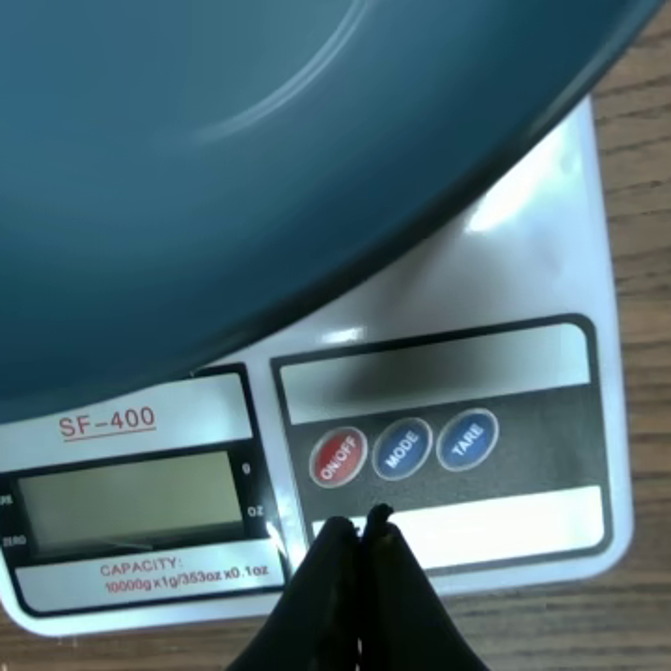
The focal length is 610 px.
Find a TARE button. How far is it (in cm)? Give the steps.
Location: (468, 437)
Opposite edges: (442, 464), (492, 414)
Apparent span = sqrt((492 - 442)**2 + (464 - 414)**2) = 71 px
Physical span ~ 1.6 cm
Depth = focal length * physical span / apparent span = 610 * 1.6 / 71 = 13.7 cm
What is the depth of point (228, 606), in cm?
14.3
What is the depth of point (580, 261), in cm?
12.4
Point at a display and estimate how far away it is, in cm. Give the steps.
Location: (146, 504)
Opposite edges: (31, 520), (236, 493)
Apparent span = sqrt((236 - 31)**2 + (520 - 493)**2) = 207 px
Physical span ~ 5.0 cm
Depth = focal length * physical span / apparent span = 610 * 5.0 / 207 = 14.7 cm
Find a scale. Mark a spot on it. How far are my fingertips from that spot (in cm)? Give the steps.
Where the fingertips would meet: at (363, 551), depth ~ 9.5 cm
Scale: at (427, 401), depth ~ 13.1 cm
Forward = object depth - fingertip depth = 13.1 - 9.5 = 3.6 cm
Right of the fingertips ~ 1.4 cm
Down from the fingertips ~ -2.0 cm
Straight-line distance = sqrt(forward**2 + right**2 + down**2) = sqrt(3.6**2 + 1.4**2 + (-2.0)**2) = 4.3 cm
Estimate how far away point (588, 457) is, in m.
0.131
